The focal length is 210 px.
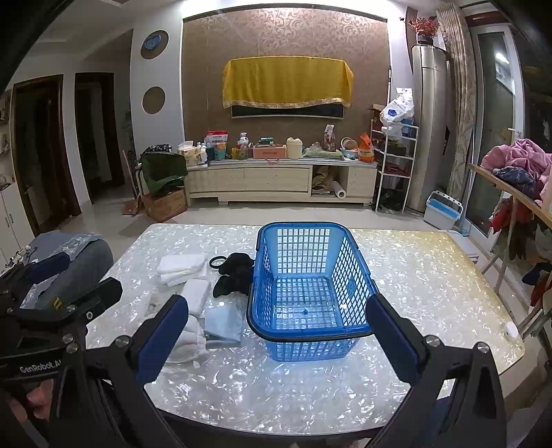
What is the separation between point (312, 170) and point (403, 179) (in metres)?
0.951

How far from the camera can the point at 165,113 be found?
168.6 cm

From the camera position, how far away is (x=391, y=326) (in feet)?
0.260

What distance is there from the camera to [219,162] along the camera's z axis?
1645 mm

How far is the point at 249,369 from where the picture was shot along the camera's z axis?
29.4 centimetres

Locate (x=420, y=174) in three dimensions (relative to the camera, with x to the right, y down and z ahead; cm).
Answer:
(130.6, -55.2, 156.4)

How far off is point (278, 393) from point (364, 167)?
69.29 inches

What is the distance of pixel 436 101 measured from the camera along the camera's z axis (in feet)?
3.828

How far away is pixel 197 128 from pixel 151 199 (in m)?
0.859

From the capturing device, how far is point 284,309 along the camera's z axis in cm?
40.1

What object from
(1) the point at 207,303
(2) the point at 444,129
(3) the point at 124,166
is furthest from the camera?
(3) the point at 124,166

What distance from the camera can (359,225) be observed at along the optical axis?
1.547m

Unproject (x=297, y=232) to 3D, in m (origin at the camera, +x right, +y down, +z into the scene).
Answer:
(0.040, -0.005, 0.428)

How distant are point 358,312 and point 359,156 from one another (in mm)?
1633

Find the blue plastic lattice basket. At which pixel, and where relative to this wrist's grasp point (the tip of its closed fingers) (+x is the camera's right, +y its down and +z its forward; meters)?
[306, 286], offset (0.064, 0.077, 0.326)

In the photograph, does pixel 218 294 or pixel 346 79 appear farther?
pixel 346 79

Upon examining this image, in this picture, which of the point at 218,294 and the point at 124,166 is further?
the point at 124,166

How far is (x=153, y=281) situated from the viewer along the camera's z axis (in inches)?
18.14
